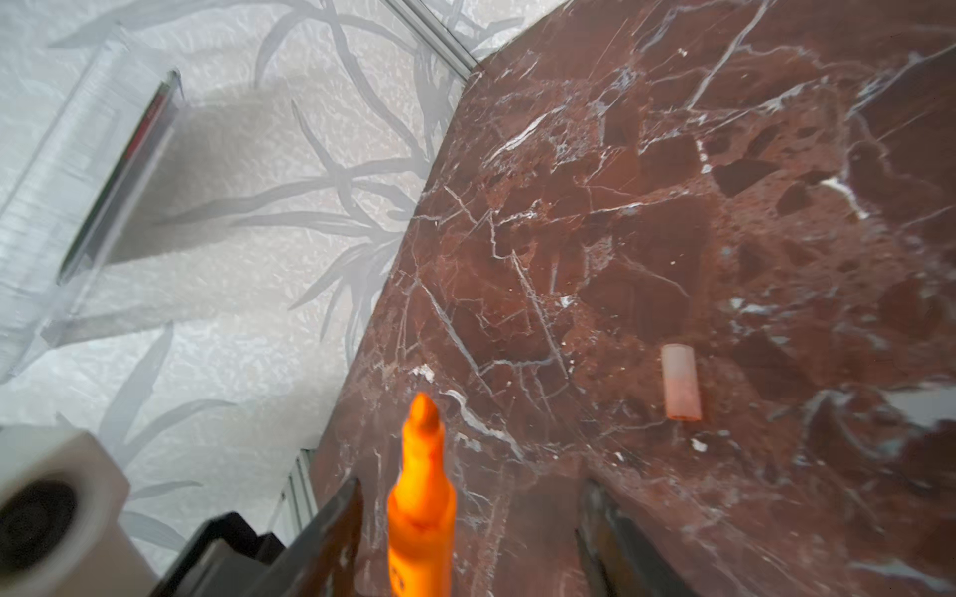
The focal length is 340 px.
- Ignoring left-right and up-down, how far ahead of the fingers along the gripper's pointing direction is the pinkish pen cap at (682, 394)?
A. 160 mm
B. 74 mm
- B
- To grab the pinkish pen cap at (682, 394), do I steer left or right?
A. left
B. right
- B
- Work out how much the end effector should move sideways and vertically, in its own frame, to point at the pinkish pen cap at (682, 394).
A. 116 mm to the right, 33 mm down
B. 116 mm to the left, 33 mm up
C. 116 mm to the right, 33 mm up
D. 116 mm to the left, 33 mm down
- A
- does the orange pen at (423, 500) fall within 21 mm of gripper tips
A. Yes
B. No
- B
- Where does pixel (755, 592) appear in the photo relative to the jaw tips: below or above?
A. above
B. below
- B
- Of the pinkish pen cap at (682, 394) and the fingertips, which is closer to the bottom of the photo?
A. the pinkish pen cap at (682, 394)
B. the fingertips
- B
